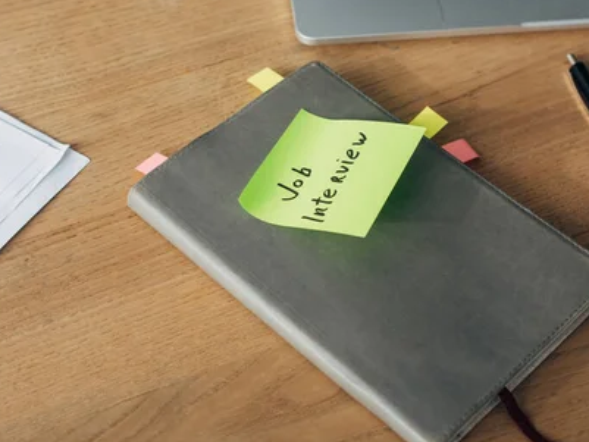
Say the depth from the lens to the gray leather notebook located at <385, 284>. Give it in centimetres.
about 64.6 cm
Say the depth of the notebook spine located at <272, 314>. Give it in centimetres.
about 64.2 cm
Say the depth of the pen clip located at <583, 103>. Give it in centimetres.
about 74.6 cm
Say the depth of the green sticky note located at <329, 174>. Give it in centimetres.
about 68.0 cm
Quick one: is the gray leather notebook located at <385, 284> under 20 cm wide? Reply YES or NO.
YES
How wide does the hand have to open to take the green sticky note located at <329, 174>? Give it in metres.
about 0.067 m
